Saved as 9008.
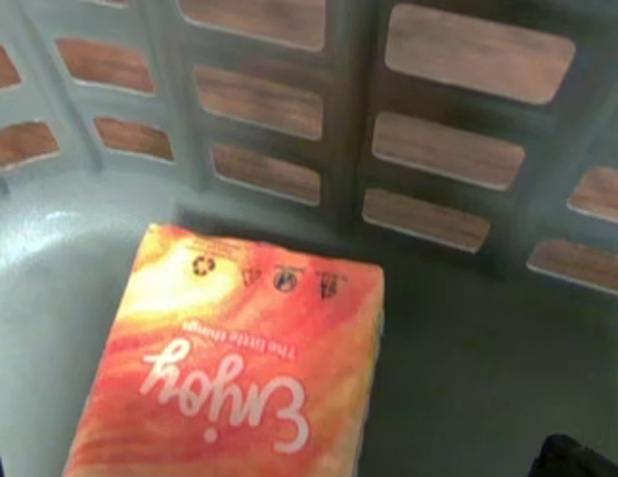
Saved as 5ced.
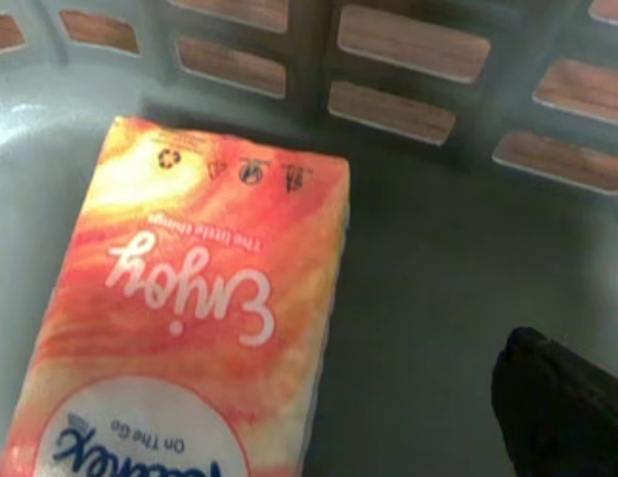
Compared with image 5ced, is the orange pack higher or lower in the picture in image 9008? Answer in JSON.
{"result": "lower"}
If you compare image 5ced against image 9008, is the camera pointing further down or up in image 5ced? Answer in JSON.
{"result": "down"}
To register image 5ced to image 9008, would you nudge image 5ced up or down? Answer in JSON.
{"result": "down"}
